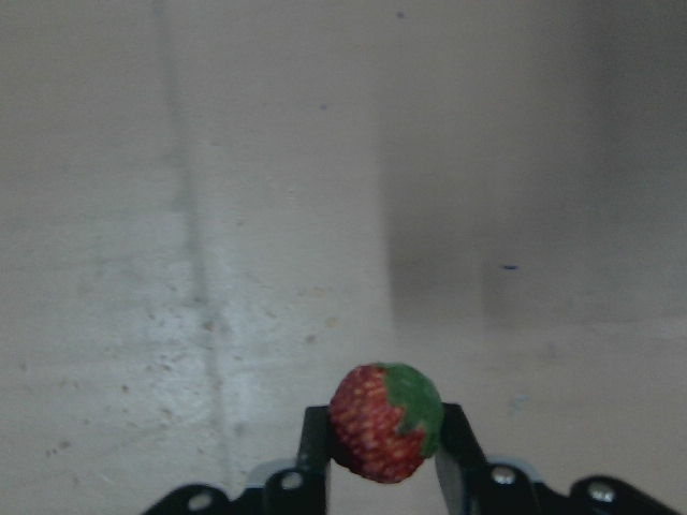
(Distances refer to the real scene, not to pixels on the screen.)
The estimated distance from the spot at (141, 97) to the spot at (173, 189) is four centimetres.
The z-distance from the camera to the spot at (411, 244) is twenty-one centimetres.
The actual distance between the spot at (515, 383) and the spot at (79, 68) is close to twenty-three centimetres.
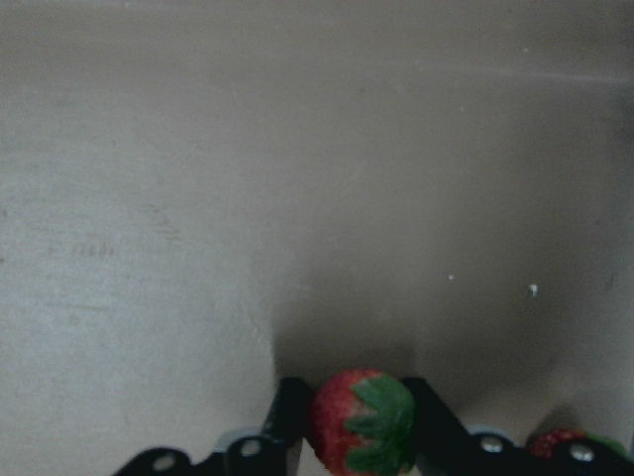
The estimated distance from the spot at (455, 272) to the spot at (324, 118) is six centimetres.
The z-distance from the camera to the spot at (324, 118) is fourteen centimetres.
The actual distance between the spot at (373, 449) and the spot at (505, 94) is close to eleven centimetres.
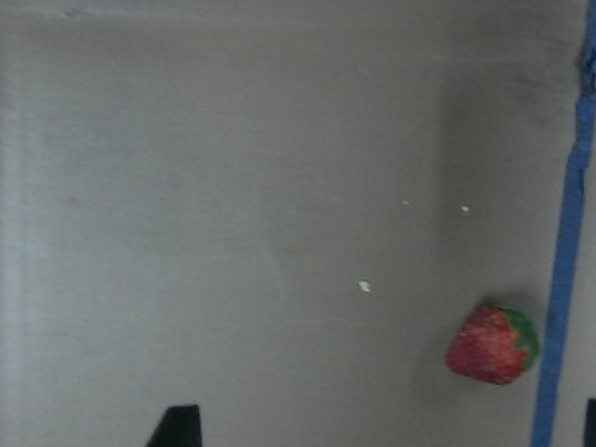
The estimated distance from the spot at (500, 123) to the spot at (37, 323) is twenty-two centimetres.
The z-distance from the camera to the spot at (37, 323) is twenty-eight centimetres.
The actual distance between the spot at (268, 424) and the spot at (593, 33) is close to twenty-two centimetres.
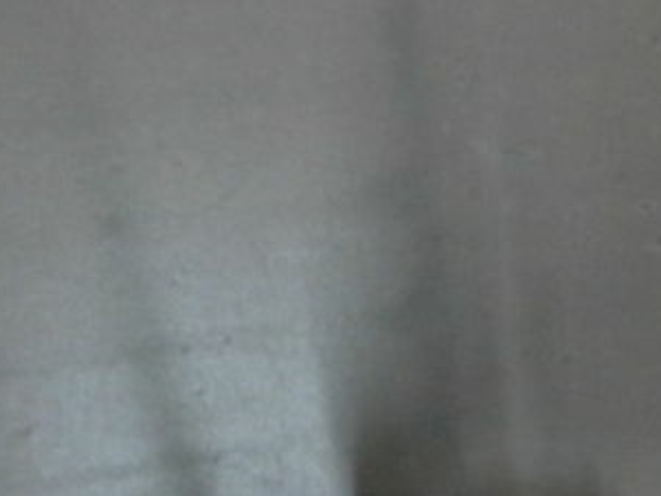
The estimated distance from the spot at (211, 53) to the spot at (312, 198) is three centimetres.
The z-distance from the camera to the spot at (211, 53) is eighteen centimetres.
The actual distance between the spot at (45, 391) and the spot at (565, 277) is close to nine centimetres.
